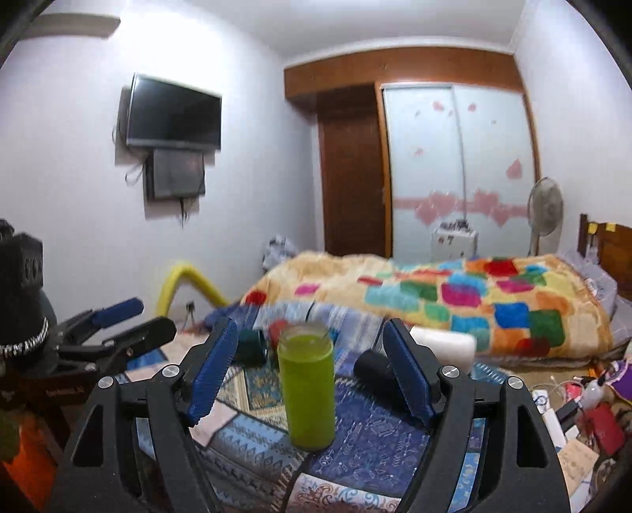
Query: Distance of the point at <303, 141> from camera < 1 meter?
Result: No.
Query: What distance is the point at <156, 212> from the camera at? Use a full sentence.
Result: Relative to the camera, the point at <156, 212> sits at a depth of 1.19 meters.
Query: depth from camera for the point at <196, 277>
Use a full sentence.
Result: Measured from the camera, the point at <196, 277> is 1.45 meters away.
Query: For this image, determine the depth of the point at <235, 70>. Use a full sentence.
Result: From the lens, the point at <235, 70> is about 1.53 meters away.
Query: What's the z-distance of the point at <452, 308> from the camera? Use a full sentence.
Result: The point at <452, 308> lies at roughly 0.71 meters from the camera.
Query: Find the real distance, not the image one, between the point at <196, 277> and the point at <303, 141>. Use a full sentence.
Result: A string stretched from the point at <196, 277> to the point at <303, 141> would measure 2.13 meters.
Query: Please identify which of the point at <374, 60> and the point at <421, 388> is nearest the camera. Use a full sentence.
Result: Depth-wise, of the point at <374, 60> and the point at <421, 388>, the nearer is the point at <421, 388>.
